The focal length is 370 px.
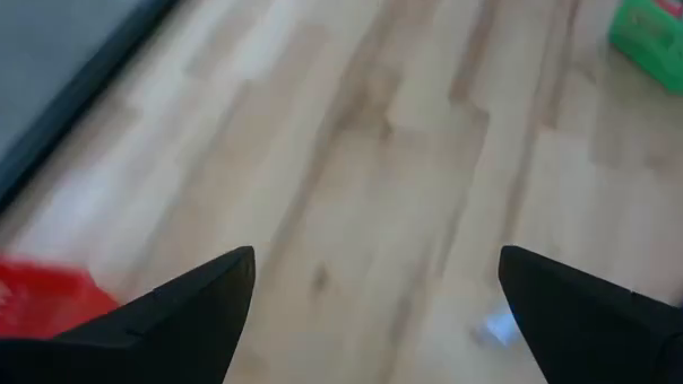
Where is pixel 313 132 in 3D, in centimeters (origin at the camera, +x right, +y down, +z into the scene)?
(-2.5, -5.4, 33.7)

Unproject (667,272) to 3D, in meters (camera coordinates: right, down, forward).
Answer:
(0.246, 0.061, 0.269)

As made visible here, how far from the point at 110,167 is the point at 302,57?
0.691ft

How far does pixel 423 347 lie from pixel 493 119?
0.209 metres

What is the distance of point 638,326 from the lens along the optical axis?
6.1 centimetres

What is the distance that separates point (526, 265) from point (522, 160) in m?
0.252

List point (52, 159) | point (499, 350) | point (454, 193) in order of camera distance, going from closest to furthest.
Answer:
1. point (499, 350)
2. point (454, 193)
3. point (52, 159)

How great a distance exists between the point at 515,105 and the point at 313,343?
0.896 ft

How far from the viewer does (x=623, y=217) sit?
0.289m

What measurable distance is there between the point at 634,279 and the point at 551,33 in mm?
251

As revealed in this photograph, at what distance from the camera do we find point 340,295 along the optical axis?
276mm

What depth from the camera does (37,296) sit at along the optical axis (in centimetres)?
28.1

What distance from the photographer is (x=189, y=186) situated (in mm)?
321

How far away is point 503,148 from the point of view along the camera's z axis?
0.320 m

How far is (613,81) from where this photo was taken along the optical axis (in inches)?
13.50

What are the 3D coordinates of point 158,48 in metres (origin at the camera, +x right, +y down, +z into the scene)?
(-0.195, -0.154, 0.391)

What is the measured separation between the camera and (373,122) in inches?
13.33

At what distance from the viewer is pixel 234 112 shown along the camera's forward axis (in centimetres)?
35.2

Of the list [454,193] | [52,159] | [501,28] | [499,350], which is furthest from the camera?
[501,28]

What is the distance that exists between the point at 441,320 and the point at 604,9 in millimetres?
370

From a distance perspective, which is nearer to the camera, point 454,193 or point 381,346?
point 381,346

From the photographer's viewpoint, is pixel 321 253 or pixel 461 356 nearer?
pixel 461 356

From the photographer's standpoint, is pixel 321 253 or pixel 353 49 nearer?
pixel 321 253
